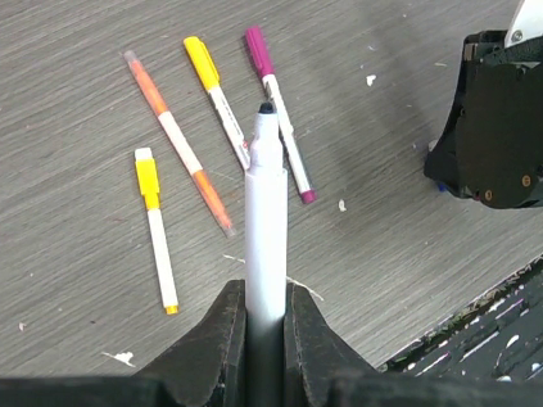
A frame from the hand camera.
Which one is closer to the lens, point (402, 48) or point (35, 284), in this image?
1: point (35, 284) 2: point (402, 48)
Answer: 1
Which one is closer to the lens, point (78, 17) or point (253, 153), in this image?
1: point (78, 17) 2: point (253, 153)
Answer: 2
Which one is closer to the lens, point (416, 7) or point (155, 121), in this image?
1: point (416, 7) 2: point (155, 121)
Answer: 2
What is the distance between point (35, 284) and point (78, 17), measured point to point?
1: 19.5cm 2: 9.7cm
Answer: 1
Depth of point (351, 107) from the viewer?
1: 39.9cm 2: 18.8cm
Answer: 1
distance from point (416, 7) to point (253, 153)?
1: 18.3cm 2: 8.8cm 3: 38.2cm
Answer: 3
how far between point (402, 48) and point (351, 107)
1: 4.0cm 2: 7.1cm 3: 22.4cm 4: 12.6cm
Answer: 2
